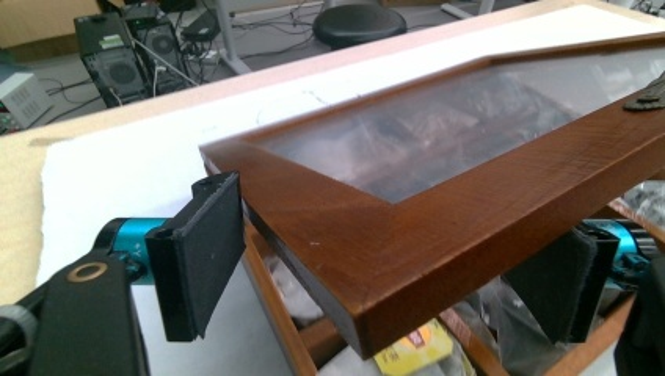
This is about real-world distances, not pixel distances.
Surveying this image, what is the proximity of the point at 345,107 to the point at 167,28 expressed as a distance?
4.860ft

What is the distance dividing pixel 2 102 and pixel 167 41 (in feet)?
2.270

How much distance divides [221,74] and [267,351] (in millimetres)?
1798

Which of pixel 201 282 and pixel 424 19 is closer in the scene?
pixel 201 282

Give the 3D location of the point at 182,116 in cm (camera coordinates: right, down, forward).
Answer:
(-15.0, -7.2, 34.0)

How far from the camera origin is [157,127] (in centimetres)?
32.6

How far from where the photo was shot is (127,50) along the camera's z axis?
1.199 metres

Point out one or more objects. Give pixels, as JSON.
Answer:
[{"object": "lid", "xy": [438, 195]}]

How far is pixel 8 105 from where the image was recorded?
138.5 cm

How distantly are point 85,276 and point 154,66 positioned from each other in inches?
62.07

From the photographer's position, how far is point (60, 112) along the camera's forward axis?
156.1 centimetres

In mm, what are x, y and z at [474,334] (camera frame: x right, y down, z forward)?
(60, 62, 143)

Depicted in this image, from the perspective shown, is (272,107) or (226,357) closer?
(226,357)

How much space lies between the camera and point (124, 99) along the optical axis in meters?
1.293

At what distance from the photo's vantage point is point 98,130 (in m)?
0.343

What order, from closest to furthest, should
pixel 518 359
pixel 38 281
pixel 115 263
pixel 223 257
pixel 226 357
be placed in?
pixel 115 263, pixel 223 257, pixel 518 359, pixel 226 357, pixel 38 281

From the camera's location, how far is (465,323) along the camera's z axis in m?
0.146

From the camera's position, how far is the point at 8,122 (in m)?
1.427
